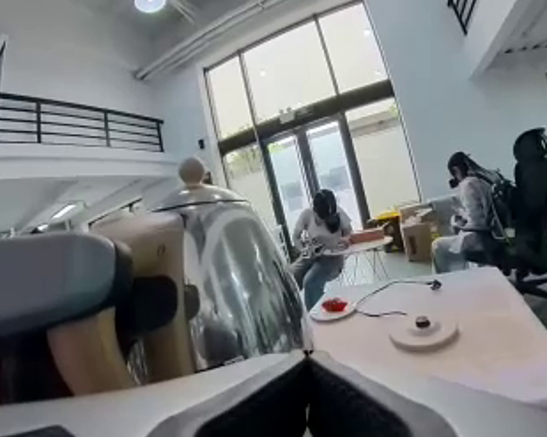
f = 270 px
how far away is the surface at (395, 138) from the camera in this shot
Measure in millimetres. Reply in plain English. In camera coordinates, the surface at (395, 138) has a depth of 3974 mm.
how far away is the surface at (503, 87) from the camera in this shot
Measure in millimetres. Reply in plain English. In camera coordinates, the surface at (503, 87) has a depth of 2854 mm.
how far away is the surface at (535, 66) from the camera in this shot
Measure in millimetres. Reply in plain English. In camera coordinates, the surface at (535, 66) has a depth of 2548 mm.
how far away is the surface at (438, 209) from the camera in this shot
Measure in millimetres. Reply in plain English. In camera coordinates, the surface at (438, 209) has a depth of 3109 mm.
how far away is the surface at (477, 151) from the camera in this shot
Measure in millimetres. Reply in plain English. In camera coordinates, the surface at (477, 151) has a depth of 3184 mm.
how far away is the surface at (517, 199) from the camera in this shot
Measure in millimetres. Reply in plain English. In camera coordinates, the surface at (517, 199) has a depth of 1173 mm.
